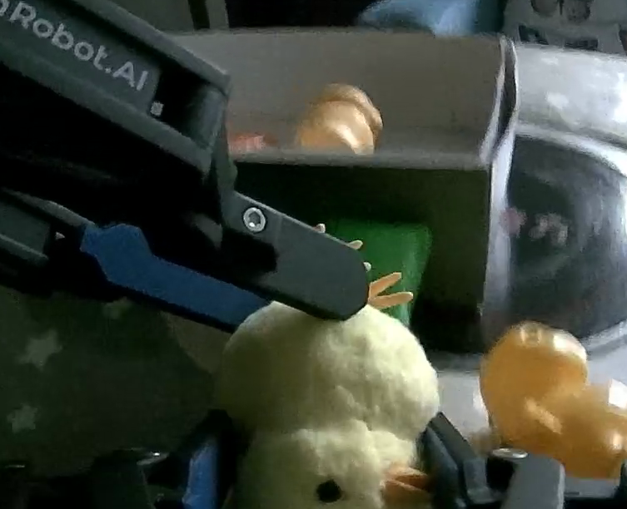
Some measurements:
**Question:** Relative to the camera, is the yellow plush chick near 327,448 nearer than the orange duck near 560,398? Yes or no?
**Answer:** Yes

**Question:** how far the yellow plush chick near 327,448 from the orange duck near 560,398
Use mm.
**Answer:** Estimated: 82 millimeters.

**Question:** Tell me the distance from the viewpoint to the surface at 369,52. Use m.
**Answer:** Estimated at 0.397 meters.

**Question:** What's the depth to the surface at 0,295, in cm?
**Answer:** It's about 30.7 centimeters away.

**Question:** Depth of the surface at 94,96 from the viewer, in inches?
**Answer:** I'd estimate 3.1 inches.

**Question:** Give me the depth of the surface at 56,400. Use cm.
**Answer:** 23.6 centimeters.

